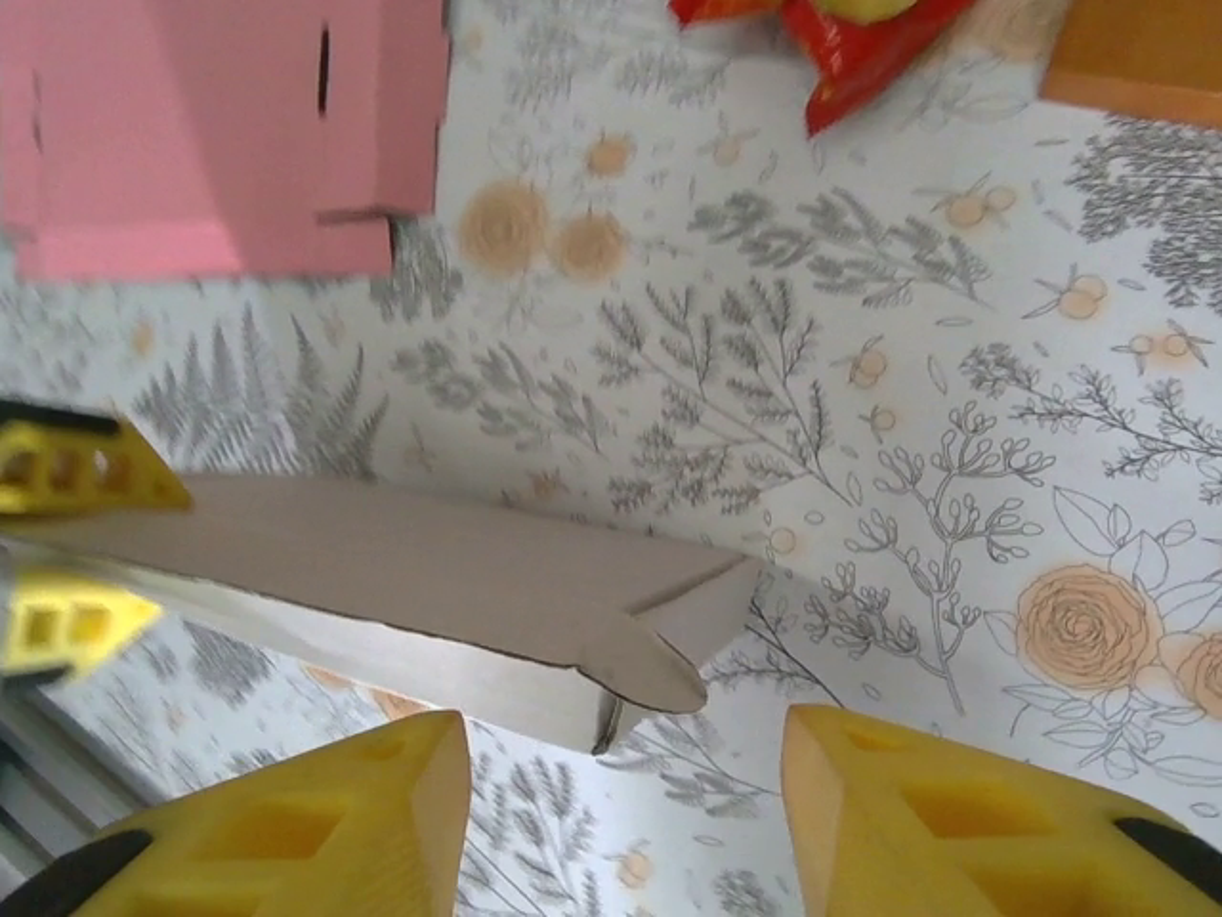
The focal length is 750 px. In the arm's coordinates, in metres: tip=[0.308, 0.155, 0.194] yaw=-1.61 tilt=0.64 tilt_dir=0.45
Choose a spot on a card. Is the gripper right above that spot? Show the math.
Card: at (440, 574)
Spot straight below the gripper: (789, 611)
Error right in the picture ≈ -0.069 m
Error up in the picture ≈ 0.019 m
Picture right, in the arm's axes = (cos(yaw), sin(yaw)) = (cos(-1.61), sin(-1.61)) = (-0.039, -0.999)
Picture up, in the arm's axes = (-sin(yaw), cos(yaw)) = (0.999, -0.039)
Move = error right * picture right + error up * picture up = -0.069 * (-0.039, -0.999) + 0.019 * (0.999, -0.039) = (0.022, 0.068) m
Target = tip + move = (0.308, 0.155) + (0.022, 0.068) = (0.330, 0.223) m
Distance to move = sqrt(0.022^2 + 0.068^2) = 0.071 m
Lined up (within 0.02 m)? 0.071 >= 0.02, so no
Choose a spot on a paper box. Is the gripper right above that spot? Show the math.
Paper box: at (210, 134)
Spot straight below the gripper: (789, 611)
Error right in the picture ≈ -0.258 m
Error up in the picture ≈ 0.223 m
Picture right, in the arm's axes = (cos(yaw), sin(yaw)) = (cos(-1.61), sin(-1.61)) = (-0.039, -0.999)
Picture up, in the arm's axes = (-sin(yaw), cos(yaw)) = (0.999, -0.039)
Move = error right * picture right + error up * picture up = -0.258 * (-0.039, -0.999) + 0.223 * (0.999, -0.039) = (0.233, 0.249) m
Target = tip + move = (0.308, 0.155) + (0.233, 0.249) = (0.541, 0.404) m
Distance to move = sqrt(0.233^2 + 0.249^2) = 0.341 m
Lined up (within 0.02 m)? 0.341 >= 0.02, so no
